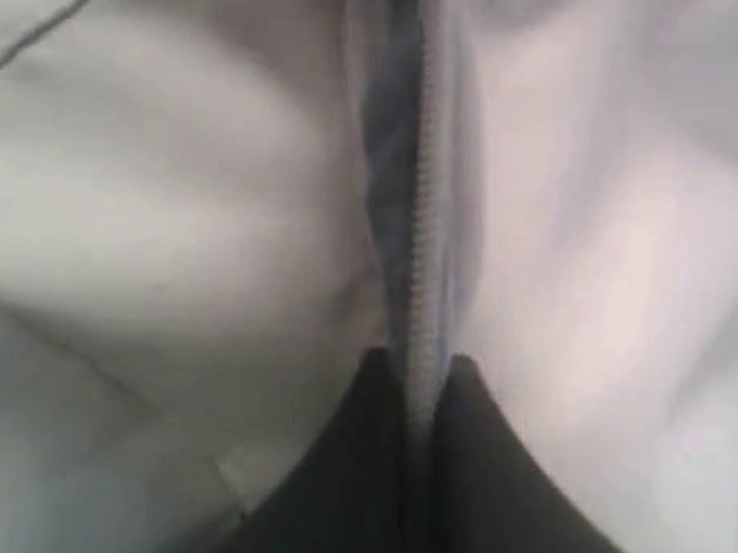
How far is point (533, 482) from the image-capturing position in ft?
0.281

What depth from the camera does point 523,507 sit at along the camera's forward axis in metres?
0.080

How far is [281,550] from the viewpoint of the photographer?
0.072 metres

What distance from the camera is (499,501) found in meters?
0.081

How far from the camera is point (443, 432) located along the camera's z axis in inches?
3.80

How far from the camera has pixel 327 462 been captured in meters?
0.089

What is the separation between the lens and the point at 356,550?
0.073 metres
